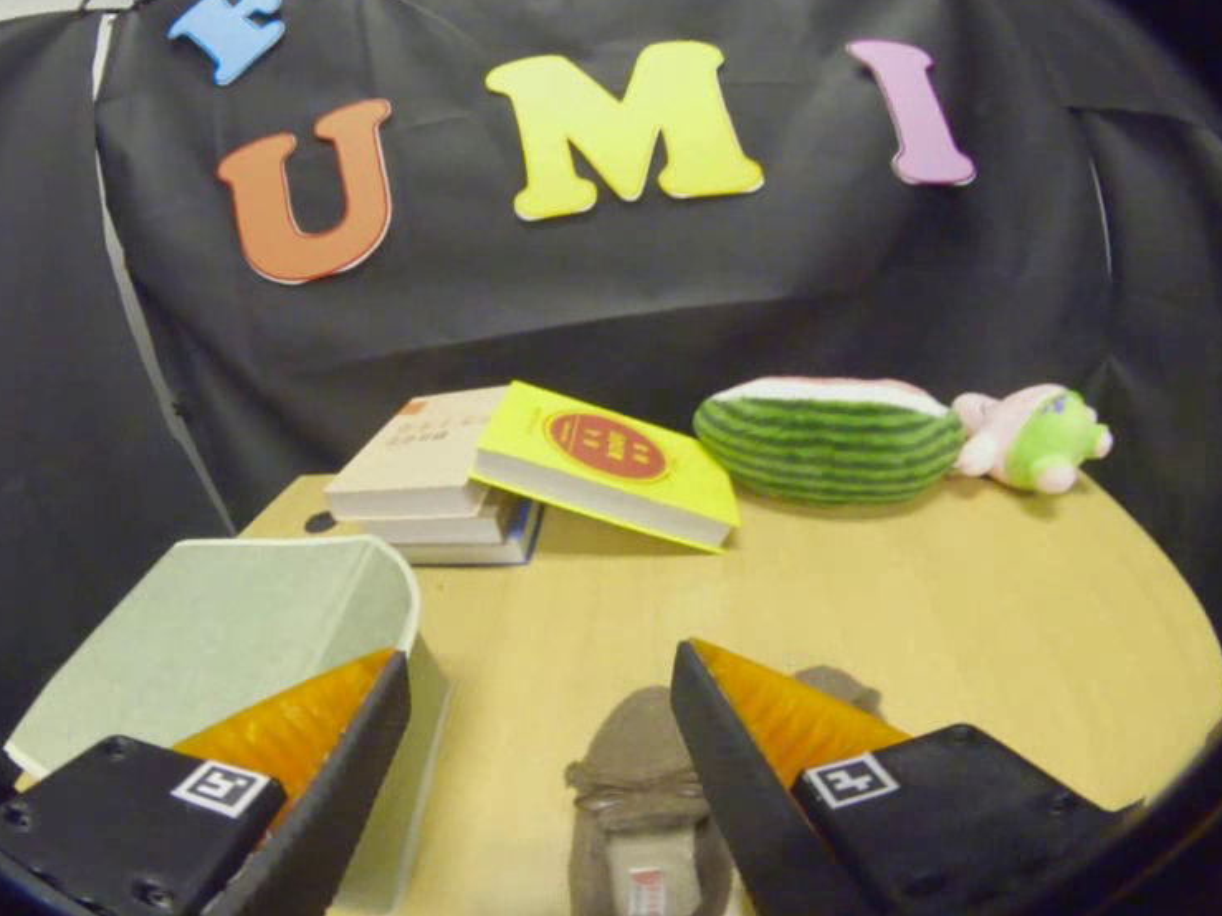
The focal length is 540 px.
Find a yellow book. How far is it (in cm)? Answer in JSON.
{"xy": [609, 467], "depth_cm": 53.5}
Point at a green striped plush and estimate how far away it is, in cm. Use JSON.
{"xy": [816, 438], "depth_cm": 49.8}
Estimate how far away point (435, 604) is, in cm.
51.3
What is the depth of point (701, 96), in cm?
60.6
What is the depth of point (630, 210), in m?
0.70
